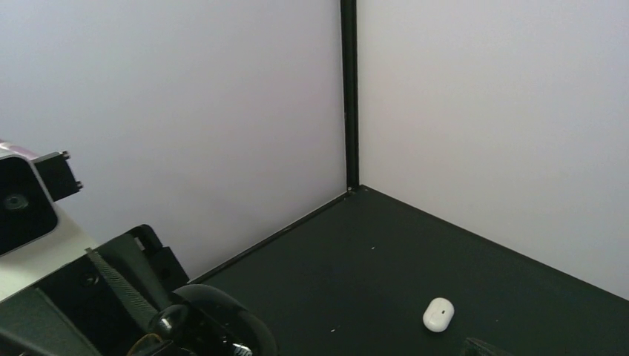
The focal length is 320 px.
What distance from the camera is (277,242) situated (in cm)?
77.9

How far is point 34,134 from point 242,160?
0.370 m

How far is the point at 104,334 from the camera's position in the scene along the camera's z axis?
149 mm

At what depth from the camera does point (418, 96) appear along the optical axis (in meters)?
0.731

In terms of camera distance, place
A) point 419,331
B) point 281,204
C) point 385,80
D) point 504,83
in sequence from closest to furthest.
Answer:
point 419,331
point 504,83
point 385,80
point 281,204

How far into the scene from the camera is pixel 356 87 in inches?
34.03

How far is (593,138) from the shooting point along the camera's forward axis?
51.4 centimetres

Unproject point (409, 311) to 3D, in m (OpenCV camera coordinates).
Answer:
(0.177, 0.239, 0.576)

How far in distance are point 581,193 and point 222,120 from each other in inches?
27.13

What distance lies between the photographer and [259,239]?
0.858 meters

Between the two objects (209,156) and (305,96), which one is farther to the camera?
(305,96)

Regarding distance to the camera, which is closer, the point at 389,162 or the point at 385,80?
the point at 385,80

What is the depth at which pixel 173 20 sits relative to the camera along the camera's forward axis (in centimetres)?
55.7

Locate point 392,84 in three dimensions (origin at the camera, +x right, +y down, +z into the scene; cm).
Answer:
(19.8, -22.8, 77.5)

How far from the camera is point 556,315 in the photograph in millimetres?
544

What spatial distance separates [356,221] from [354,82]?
367 millimetres

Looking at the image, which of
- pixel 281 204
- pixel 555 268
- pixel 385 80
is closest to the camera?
pixel 555 268

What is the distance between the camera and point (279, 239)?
0.786m

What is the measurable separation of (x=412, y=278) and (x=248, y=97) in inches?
20.15

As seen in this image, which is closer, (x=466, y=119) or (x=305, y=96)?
(x=466, y=119)

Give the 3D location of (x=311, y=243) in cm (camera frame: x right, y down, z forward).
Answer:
(0.2, 15.3, 76.2)

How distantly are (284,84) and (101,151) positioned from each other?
39.8cm

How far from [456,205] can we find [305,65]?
1.617 feet
